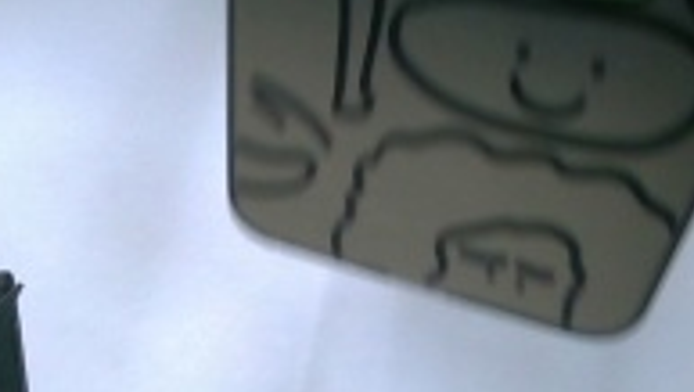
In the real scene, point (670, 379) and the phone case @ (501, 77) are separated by 4.9 in, point to point.
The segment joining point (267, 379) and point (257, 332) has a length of 0.5 in.
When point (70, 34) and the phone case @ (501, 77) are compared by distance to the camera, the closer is the phone case @ (501, 77).
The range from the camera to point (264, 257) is 8.7 in.
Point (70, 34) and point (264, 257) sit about 4.6 in from each other.
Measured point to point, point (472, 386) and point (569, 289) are 2.9 in apart.
